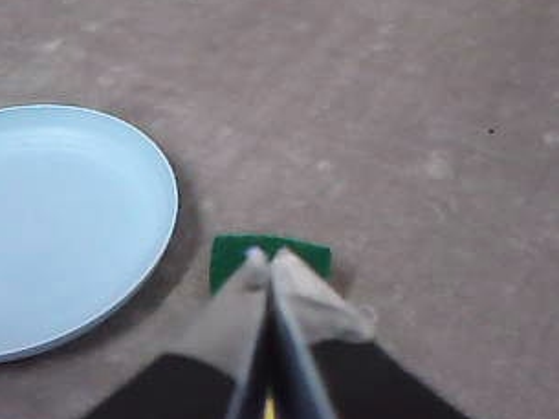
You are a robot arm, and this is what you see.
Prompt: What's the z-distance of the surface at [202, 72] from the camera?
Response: I'd estimate 62.1 centimeters.

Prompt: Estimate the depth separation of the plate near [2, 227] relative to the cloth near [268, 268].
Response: My estimate is 38.4 centimeters.

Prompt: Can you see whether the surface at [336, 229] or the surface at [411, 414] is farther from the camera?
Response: The surface at [336, 229].

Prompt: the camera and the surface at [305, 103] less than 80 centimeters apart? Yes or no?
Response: yes

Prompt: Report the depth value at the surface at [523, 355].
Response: Roughly 45.5 centimeters.

